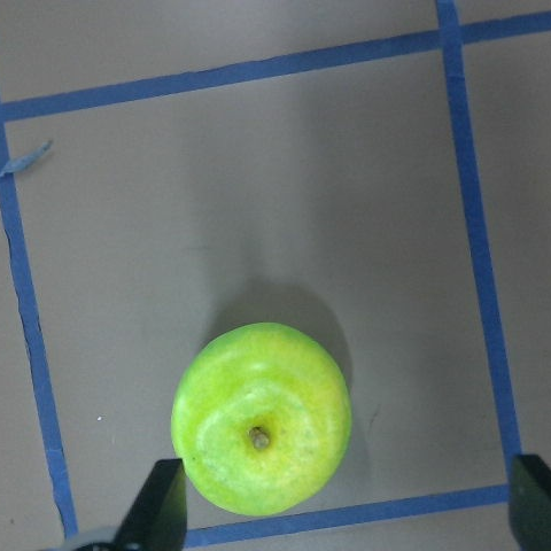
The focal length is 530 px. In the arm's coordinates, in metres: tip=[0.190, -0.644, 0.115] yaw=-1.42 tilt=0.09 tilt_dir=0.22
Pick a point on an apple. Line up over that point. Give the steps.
Apple: at (262, 408)
Spot straight below the gripper: (334, 410)
Offset right in the image ≈ -0.030 m
Offset up in the image ≈ 0.003 m
Image right, in the arm's axes = (cos(yaw), sin(yaw)) = (cos(-1.42), sin(-1.42)) = (0.150, -0.989)
Image up, in the arm's axes = (-sin(yaw), cos(yaw)) = (0.989, 0.150)
Move = offset right × image right + offset up × image up = -0.030 × (0.150, -0.989) + 0.003 × (0.989, 0.150) = (-0.002, 0.030) m
Goal = tip + move = (0.190, -0.644) + (-0.002, 0.030) = (0.188, -0.614) m
Length of the move = √((-0.002)² + 0.030²) = 0.030 m
Lined up before moving (within 0.02 m)? 0.030 ≥ 0.02, so no
